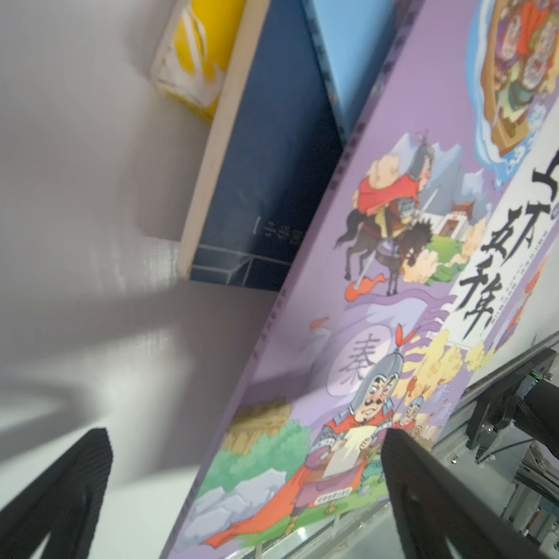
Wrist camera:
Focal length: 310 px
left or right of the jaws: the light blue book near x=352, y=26 Right
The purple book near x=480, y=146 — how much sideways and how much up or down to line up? 0.080 m right, then 0.075 m up
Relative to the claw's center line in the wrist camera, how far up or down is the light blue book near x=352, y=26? 0.103 m up
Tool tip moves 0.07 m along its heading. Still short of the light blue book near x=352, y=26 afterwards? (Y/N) N
